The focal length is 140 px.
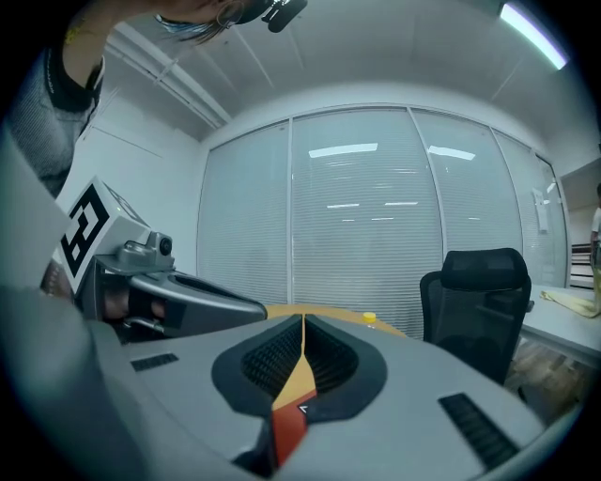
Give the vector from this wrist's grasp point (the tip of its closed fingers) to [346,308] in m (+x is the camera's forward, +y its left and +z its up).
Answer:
(0.787, -0.311, -0.392)

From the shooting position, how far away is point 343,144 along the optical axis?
966 mm

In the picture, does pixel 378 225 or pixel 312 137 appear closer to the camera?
pixel 378 225

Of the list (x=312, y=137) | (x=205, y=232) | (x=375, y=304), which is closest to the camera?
(x=375, y=304)

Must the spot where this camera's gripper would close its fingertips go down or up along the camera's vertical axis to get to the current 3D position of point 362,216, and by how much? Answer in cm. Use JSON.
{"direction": "up", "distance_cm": 23.6}

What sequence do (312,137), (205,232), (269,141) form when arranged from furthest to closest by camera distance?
(205,232) → (269,141) → (312,137)

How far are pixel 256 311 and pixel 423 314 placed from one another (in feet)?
2.485

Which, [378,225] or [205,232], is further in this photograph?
[205,232]

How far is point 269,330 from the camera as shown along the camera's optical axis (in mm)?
76

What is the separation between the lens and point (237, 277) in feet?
3.775

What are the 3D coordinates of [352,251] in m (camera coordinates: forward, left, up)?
(0.915, -0.336, -0.052)

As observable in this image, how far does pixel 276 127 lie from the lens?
3.767 ft

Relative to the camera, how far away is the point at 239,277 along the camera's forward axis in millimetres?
1142

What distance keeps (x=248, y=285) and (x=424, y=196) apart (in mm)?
1511

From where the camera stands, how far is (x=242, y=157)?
123.1cm

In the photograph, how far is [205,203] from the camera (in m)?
1.331

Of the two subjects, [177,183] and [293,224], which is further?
[177,183]

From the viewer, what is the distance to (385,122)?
2.874ft

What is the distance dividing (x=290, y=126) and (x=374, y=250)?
130.0 cm

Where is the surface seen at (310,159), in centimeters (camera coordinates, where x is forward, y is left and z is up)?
(103.3, -6.3, 67.4)

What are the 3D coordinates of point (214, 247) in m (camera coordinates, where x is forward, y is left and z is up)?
(1.246, 0.853, -0.039)

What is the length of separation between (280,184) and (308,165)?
27.1 cm

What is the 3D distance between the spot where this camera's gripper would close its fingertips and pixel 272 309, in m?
0.843

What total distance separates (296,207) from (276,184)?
275 millimetres

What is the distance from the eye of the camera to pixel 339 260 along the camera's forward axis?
0.937 meters

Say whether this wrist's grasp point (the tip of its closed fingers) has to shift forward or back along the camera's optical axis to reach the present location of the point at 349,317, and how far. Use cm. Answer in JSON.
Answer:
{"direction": "forward", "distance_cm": 61.3}

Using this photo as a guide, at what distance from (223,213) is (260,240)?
52.1 centimetres
